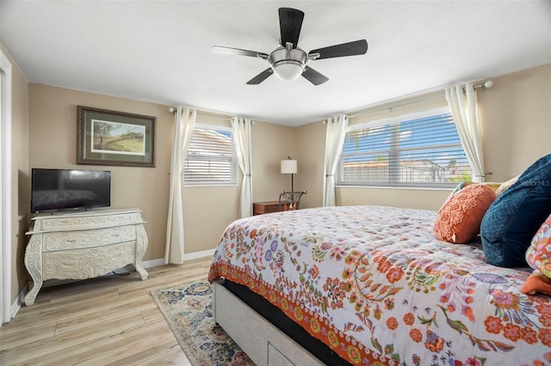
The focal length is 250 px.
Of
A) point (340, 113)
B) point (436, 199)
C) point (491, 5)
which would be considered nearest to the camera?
point (491, 5)

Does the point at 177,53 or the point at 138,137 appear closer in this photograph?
the point at 177,53

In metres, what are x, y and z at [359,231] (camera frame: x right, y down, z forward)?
(0.54, 0.31, 1.59)

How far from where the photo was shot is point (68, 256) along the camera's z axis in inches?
104

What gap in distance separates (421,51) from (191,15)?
1973 mm

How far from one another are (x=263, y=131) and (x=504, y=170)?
3581 millimetres

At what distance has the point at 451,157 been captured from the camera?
10.4ft

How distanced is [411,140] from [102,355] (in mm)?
4098

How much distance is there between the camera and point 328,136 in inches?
175

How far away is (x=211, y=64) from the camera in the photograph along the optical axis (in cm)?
248

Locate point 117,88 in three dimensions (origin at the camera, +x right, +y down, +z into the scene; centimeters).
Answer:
(-197, -119, 309)

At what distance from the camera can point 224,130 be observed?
14.4 feet

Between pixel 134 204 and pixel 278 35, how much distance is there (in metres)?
2.96

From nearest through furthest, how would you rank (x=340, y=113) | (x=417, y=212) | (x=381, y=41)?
(x=381, y=41) < (x=417, y=212) < (x=340, y=113)

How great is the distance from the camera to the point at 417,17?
178cm

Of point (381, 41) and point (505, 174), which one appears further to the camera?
point (505, 174)

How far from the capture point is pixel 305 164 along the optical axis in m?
5.09

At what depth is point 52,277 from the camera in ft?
8.47

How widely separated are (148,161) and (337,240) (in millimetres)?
3238

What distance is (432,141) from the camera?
3.35m

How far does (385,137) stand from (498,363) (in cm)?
358

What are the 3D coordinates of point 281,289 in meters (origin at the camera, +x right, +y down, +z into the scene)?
(0.04, 0.61, 1.42)

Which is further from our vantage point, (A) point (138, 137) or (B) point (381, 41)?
(A) point (138, 137)
